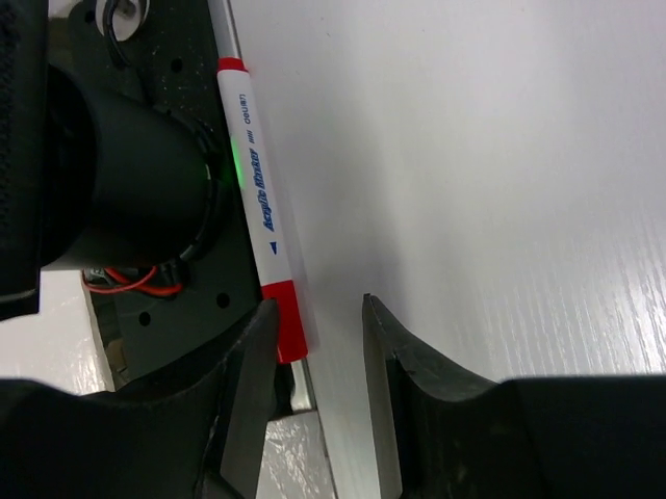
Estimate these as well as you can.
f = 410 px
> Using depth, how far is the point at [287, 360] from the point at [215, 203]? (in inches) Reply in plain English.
Looks like 2.5 in.
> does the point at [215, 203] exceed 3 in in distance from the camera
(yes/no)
Yes
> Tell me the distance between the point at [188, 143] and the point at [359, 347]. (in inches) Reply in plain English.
I'd say 3.7 in.
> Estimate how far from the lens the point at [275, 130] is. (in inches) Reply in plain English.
That's 6.4 in.
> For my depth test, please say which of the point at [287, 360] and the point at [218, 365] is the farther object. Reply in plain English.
The point at [287, 360] is the more distant one.
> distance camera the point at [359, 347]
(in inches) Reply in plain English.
5.9 in.
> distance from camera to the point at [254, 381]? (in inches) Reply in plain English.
About 4.0 in.
